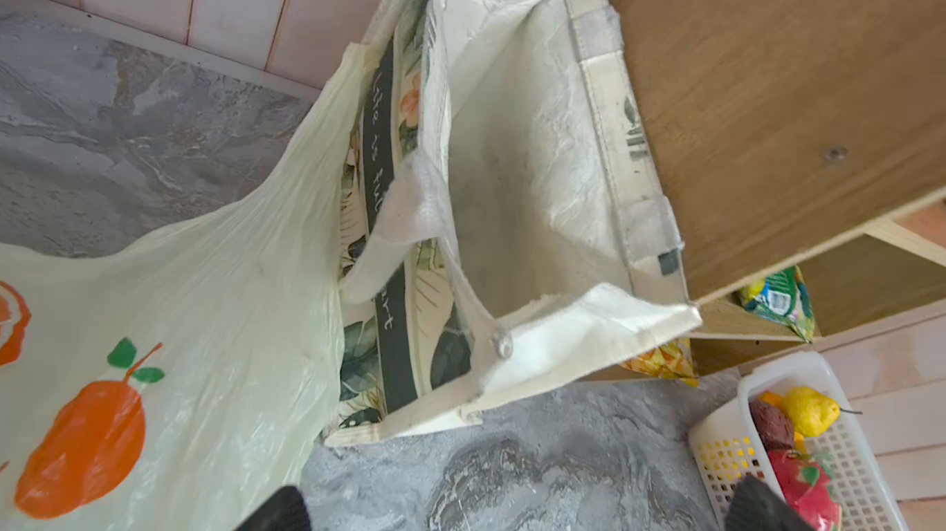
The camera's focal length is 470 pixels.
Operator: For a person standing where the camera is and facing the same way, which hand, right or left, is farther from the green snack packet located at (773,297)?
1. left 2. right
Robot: 1
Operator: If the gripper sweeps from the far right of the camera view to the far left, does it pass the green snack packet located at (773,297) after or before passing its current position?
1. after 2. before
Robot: 2
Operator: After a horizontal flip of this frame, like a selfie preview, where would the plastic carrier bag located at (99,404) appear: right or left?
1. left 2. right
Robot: 2
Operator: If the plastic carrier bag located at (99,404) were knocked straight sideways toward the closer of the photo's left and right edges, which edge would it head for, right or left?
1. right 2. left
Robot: 2
